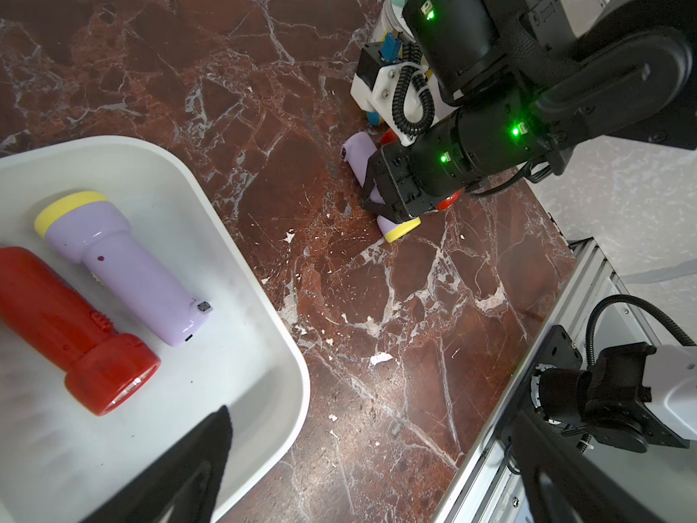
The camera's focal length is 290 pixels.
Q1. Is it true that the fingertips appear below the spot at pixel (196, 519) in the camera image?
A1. No

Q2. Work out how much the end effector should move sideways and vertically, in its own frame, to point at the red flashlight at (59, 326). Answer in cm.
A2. Left 20.5 centimetres, down 3.5 centimetres

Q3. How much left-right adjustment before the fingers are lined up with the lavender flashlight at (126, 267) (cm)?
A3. Left 17.8 centimetres

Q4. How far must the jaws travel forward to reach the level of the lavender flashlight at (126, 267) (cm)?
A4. 12.6 centimetres

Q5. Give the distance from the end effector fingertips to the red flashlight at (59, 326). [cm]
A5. 22.7 centimetres

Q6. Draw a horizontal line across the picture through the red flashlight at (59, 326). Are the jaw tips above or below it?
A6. Below

